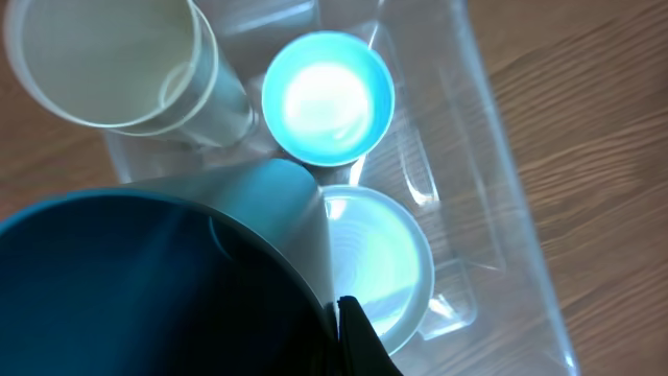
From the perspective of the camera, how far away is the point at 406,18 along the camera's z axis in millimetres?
338

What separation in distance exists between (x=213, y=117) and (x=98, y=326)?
15.1 cm

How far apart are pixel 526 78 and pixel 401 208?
21.3cm

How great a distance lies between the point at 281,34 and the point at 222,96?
0.11m

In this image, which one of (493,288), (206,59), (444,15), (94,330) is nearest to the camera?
(94,330)

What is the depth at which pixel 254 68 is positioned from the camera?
13.97 inches

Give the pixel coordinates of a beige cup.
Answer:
[115,63]

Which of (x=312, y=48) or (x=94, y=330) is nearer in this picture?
(x=94, y=330)

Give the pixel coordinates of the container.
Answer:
(491,157)

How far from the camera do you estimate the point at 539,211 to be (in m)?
0.39

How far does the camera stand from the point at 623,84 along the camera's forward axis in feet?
1.27

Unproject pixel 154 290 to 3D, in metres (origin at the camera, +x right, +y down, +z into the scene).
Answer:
(-0.077, 0.043, 0.144)

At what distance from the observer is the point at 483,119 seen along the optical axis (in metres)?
0.25

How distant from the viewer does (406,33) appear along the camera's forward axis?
0.34 meters

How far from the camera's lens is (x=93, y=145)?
1.202 feet

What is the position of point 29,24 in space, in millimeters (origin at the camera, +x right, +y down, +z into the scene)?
(-151, -81, 166)

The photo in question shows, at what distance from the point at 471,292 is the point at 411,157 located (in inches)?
6.64

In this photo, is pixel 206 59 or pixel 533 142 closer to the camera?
pixel 206 59

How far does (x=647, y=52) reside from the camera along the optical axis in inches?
15.29
